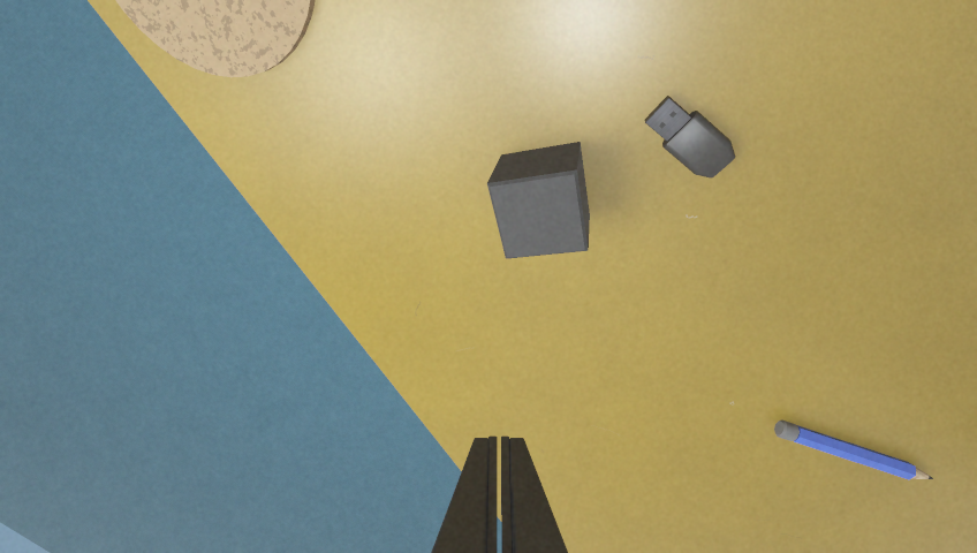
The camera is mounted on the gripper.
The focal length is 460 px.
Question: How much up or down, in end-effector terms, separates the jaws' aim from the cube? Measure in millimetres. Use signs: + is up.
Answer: +38

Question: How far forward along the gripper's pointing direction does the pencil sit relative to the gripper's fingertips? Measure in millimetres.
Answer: 93

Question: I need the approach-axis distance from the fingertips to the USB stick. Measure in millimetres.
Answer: 100

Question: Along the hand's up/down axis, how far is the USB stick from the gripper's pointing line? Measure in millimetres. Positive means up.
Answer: +59

